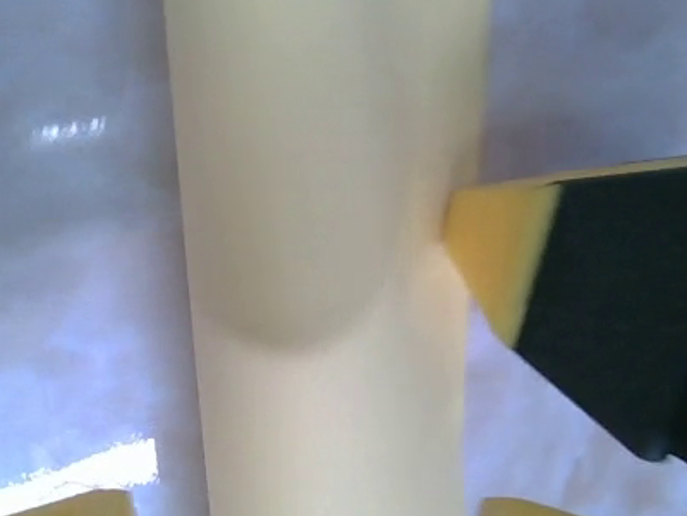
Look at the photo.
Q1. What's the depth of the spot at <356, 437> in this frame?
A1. 16.3 cm

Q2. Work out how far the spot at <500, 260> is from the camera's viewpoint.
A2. 13.5 cm

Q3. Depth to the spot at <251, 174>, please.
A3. 13.8 cm

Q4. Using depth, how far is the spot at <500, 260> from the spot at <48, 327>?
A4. 8.8 cm

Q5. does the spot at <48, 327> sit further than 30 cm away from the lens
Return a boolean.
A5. False

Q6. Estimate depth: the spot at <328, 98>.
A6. 14.3 cm

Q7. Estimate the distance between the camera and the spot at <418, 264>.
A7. 16.7 cm

